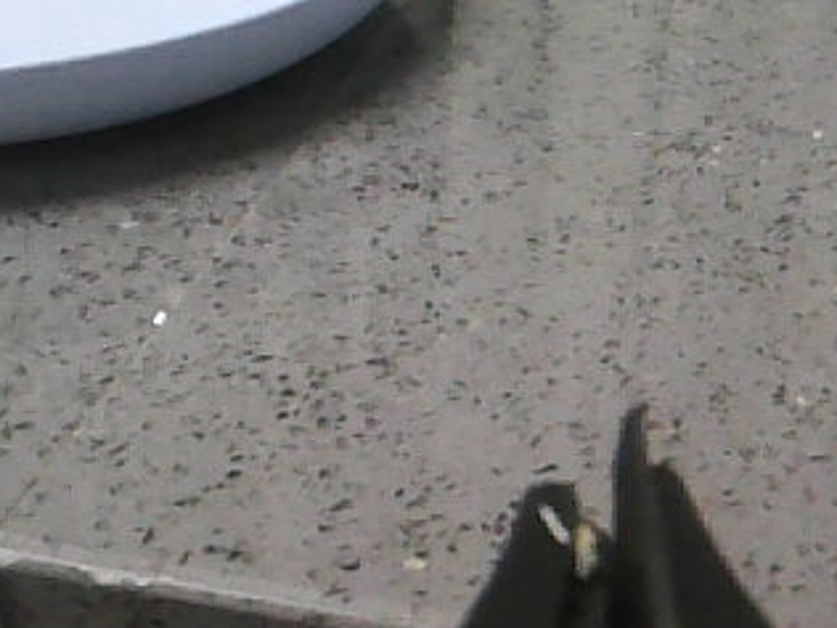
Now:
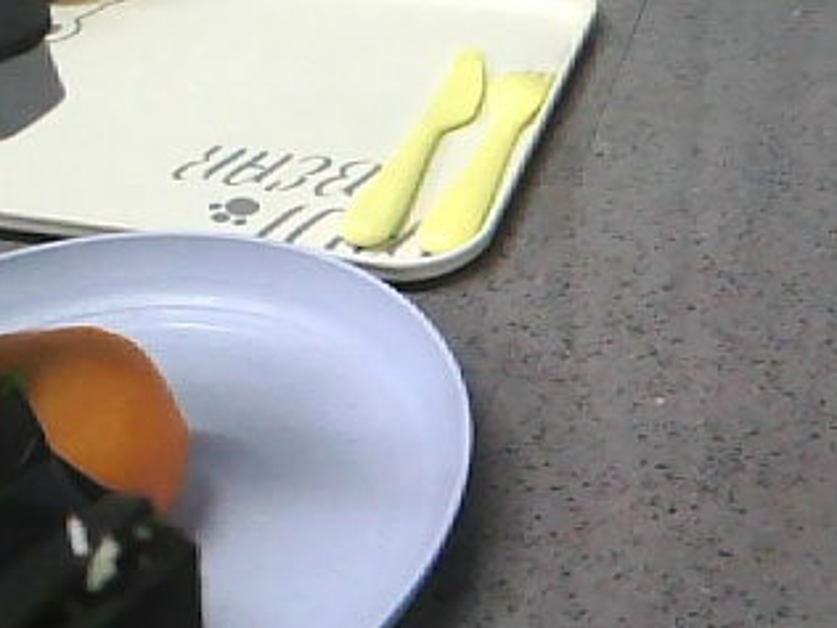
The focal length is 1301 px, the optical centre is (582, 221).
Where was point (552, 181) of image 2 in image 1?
out of view
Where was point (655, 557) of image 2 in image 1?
[630, 43]
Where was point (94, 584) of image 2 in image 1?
on the gripper
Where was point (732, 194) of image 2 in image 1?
out of view
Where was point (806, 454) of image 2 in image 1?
out of view
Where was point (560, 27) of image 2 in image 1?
out of view
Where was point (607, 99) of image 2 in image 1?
out of view
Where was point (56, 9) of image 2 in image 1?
out of view
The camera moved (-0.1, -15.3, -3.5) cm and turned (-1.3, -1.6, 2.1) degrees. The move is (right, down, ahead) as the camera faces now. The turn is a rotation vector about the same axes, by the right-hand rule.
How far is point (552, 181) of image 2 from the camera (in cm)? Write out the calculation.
Same point in image 1: out of view, so can't triangulate
Depth: about 54.8 cm
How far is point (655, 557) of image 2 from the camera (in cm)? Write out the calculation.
Same point in image 1: (630, 43)
Lens distortion: small
Without the rotation = (630, 43) rotated by (1.3, 1.6, -2.1) degrees = (660, 10)
Disparity in y = 10 - 557 = -547 px
Pixels from centre = 10 - 221 = -211 px
Depth = (focal length * move down - pixels from centre * move ahead) / disparity = (1301 * (-15.3) - (-211) * (-3.5)) / (-547) = (-19905.3 - 738.5) / (-547) = -20643.8 / (-547) = 37.7 cm
